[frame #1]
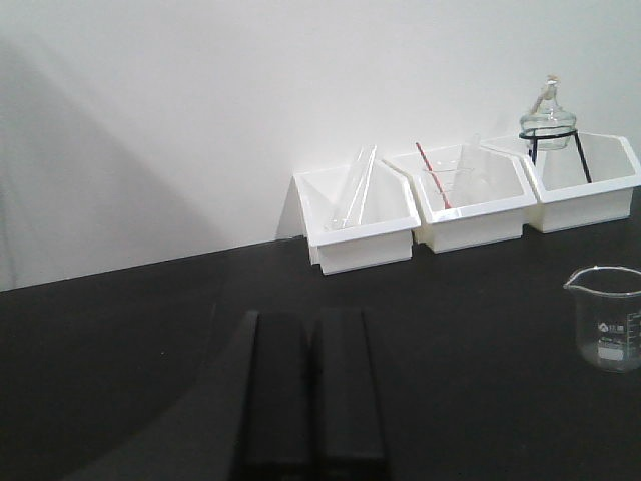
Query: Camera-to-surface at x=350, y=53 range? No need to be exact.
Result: 83 cm
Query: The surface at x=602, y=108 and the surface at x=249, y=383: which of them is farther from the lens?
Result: the surface at x=602, y=108
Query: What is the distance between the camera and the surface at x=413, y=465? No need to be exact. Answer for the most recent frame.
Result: 7 cm
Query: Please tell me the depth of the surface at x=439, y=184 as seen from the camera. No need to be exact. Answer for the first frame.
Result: 86 cm
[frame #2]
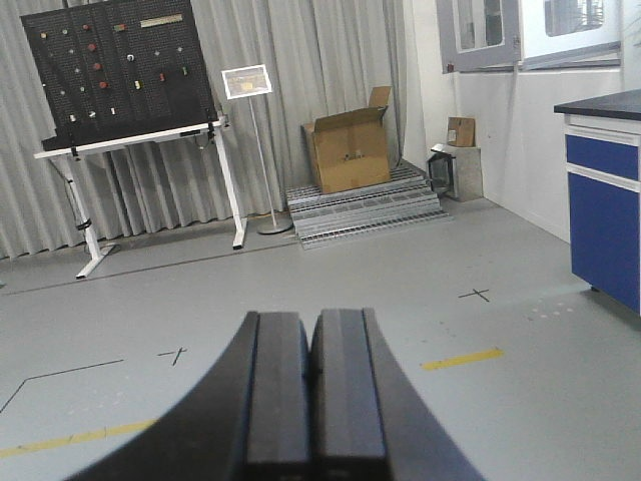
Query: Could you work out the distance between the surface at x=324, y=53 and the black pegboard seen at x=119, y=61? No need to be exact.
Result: 152 cm
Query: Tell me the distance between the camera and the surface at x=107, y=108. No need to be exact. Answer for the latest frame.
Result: 306 cm
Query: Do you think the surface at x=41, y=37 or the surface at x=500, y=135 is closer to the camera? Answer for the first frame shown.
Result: the surface at x=41, y=37
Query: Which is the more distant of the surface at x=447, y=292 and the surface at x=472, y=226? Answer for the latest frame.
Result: the surface at x=472, y=226
